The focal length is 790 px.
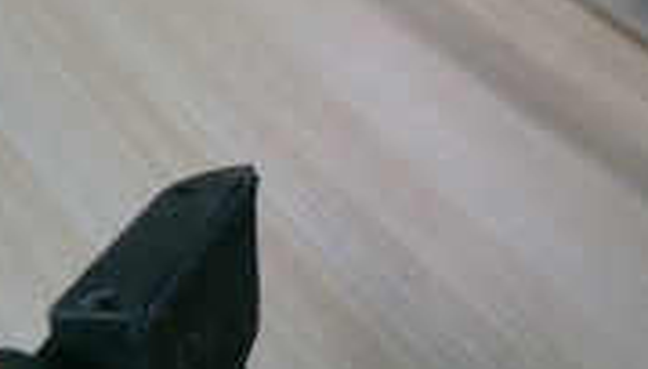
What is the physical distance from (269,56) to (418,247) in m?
0.059

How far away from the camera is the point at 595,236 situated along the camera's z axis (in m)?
0.146

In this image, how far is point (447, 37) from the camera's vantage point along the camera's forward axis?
175 mm

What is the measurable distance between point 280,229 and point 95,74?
6.1cm

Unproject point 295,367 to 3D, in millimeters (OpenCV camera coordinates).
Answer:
(-5, 33, 145)

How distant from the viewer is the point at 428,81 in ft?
0.557

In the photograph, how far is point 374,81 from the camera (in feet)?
0.565

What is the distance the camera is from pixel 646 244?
0.471 feet

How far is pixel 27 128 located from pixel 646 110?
0.134 meters

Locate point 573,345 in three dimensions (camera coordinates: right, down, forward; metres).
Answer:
(0.045, 0.029, 0.137)

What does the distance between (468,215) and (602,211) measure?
0.026 meters

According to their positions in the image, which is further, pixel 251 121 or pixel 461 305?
pixel 251 121

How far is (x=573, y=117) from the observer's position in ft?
0.523

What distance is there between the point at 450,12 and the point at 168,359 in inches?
5.04

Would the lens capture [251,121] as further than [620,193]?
Yes

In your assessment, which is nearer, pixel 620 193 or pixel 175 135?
pixel 620 193

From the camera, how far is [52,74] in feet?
0.618

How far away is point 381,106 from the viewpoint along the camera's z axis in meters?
0.169

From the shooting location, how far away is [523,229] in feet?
0.491

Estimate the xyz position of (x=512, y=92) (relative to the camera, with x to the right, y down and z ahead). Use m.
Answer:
(0.041, -0.020, 0.165)

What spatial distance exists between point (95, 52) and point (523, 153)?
10.1cm
